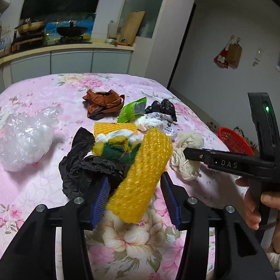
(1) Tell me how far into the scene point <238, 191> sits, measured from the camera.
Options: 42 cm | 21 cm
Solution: 21 cm
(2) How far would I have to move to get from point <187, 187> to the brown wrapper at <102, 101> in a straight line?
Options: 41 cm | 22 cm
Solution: 22 cm
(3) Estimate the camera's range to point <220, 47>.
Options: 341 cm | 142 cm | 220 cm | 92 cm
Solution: 142 cm
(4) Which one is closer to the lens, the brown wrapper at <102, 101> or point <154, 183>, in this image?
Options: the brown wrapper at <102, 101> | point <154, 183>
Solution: point <154, 183>
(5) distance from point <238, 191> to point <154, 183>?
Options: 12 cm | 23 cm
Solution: 23 cm
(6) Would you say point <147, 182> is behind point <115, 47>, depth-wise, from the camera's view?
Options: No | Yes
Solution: No
